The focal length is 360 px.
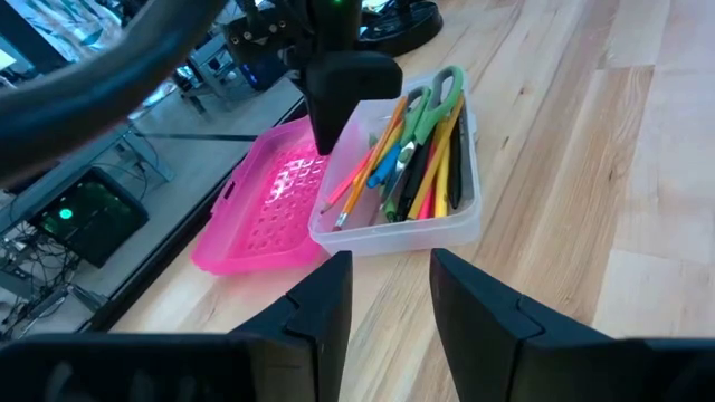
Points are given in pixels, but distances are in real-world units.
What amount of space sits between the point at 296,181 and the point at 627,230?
0.31 metres

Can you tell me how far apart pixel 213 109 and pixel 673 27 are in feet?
12.33

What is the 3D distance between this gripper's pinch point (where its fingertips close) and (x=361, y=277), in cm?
17.7

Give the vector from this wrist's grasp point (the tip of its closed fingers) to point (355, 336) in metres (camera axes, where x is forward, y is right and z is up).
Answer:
(0.140, -0.013, -0.072)

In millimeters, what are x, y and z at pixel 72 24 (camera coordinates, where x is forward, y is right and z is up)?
(3441, -2767, 1741)

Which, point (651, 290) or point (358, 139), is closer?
point (651, 290)

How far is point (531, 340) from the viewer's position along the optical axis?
0.188 feet

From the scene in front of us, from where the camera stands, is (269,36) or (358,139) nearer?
(269,36)

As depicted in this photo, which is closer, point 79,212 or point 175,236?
point 175,236

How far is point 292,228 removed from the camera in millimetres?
357

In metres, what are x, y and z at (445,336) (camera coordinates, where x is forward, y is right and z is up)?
(0.092, 0.022, -0.034)

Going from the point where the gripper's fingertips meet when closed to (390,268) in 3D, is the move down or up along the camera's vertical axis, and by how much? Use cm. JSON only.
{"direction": "down", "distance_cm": 2.9}

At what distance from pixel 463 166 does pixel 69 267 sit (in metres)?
2.93

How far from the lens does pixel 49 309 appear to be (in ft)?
7.15

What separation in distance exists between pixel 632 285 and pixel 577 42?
0.972ft

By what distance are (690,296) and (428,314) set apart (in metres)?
0.14

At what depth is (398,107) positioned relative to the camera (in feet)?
1.23

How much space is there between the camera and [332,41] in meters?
0.28

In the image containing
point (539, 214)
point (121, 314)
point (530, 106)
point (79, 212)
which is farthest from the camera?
point (79, 212)

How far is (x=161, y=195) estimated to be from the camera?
2664mm

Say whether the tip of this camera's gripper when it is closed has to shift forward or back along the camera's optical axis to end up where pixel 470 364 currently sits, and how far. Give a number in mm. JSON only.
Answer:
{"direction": "back", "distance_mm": 32}

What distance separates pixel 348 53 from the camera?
25.0cm

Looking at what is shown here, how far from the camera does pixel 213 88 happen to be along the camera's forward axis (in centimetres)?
338.4

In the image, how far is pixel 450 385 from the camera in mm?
203

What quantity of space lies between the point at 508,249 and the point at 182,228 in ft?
1.17

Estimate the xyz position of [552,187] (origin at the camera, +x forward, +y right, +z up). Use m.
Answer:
(0.267, 0.143, 0.013)

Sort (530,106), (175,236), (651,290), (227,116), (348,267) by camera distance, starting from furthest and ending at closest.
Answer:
(227,116), (175,236), (530,106), (651,290), (348,267)
